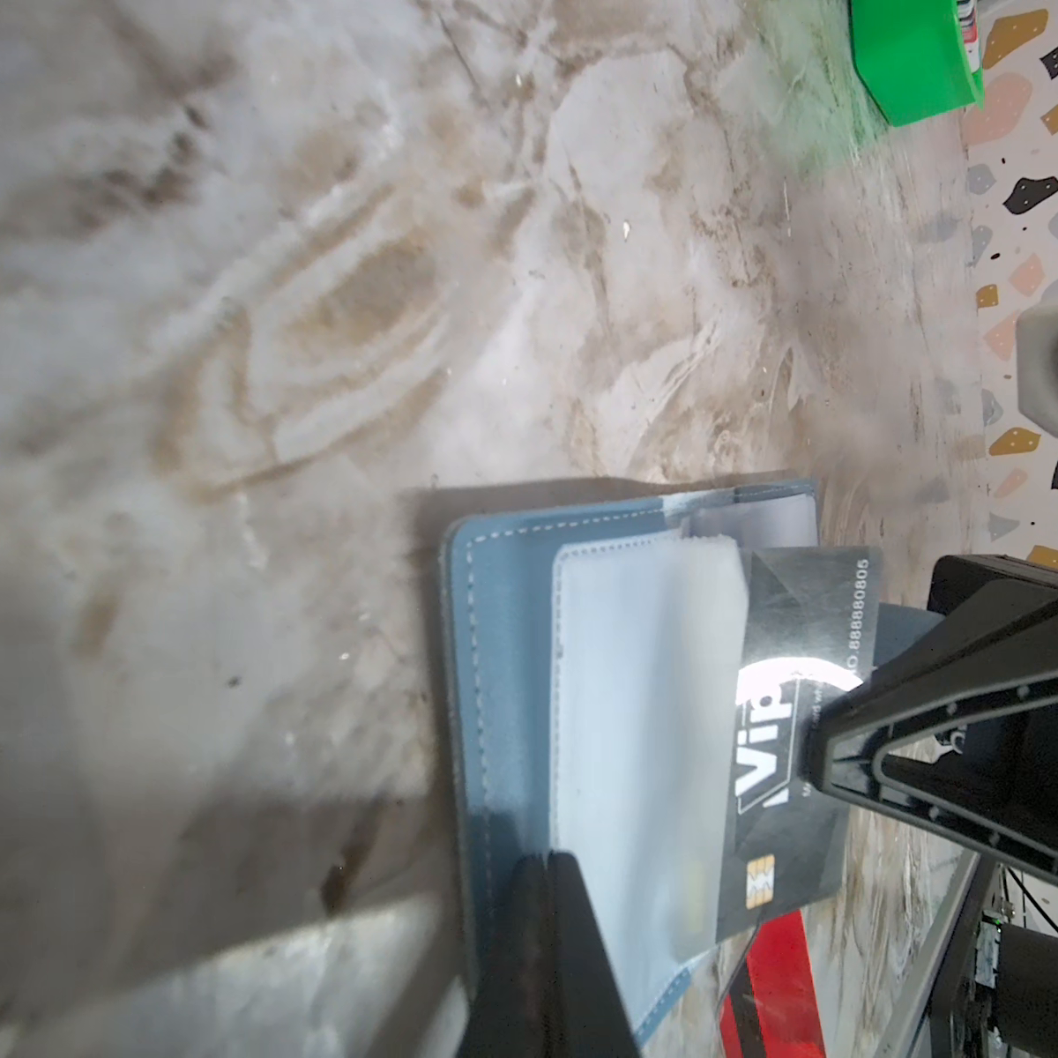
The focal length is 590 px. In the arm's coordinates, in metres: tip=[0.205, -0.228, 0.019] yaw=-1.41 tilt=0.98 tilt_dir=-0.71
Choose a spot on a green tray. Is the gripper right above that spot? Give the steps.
Green tray: pixel (910, 53)
Where the gripper would land: (511, 872)
Gap right in the image ≈ 0.225 m
Gap up in the image ≈ 0.279 m
Image right, in the arm's axes = (cos(yaw), sin(yaw)) = (cos(-1.41), sin(-1.41)) = (0.160, -0.987)
Image up, in the arm's axes = (-sin(yaw), cos(yaw)) = (0.987, 0.160)
Move = gap right · image right + gap up · image up = 0.225 · (0.160, -0.987) + 0.279 · (0.987, 0.160) = (0.311, -0.177) m
New position = tip + move = (0.205, -0.228) + (0.311, -0.177) = (0.516, -0.405) m
Length of the move = √(0.311² + (-0.177)²) = 0.358 m
Lined up (within 0.02 m)? 0.358 ≥ 0.02, so no
